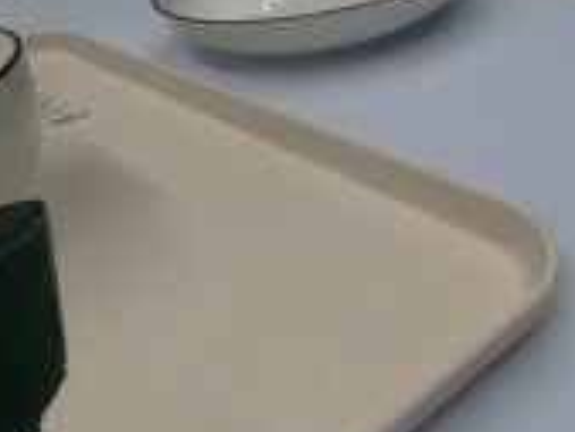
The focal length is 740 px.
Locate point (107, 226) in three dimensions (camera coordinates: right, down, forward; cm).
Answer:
(-6.2, 0.3, 26.3)

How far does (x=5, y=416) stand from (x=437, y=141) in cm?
22.1

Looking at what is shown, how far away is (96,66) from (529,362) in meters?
0.304

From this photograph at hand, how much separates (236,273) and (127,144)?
113 millimetres

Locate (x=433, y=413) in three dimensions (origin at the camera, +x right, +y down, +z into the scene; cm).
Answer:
(3.4, 4.5, 17.0)

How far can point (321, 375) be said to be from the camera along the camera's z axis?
18.5 centimetres

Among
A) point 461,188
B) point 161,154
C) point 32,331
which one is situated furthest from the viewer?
point 161,154

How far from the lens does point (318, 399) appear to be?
178mm

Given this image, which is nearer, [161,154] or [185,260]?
[185,260]

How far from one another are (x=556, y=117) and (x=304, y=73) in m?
0.126

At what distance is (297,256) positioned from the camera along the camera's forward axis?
8.95 inches

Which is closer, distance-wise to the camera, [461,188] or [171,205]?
[461,188]

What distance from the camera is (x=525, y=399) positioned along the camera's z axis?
169 millimetres

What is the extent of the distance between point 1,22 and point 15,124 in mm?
325

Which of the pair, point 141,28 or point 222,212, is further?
point 141,28

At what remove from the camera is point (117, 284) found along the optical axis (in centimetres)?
23.4

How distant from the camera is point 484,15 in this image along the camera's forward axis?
1.249 feet

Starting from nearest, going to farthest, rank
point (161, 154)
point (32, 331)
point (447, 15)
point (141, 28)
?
1. point (32, 331)
2. point (161, 154)
3. point (447, 15)
4. point (141, 28)

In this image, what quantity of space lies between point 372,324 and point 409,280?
0.066 ft

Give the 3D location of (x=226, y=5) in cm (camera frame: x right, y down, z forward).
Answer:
(-3.6, -12.6, 43.8)

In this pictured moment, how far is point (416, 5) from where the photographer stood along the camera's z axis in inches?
13.51

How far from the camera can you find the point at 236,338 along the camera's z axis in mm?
202

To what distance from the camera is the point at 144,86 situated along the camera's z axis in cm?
37.0
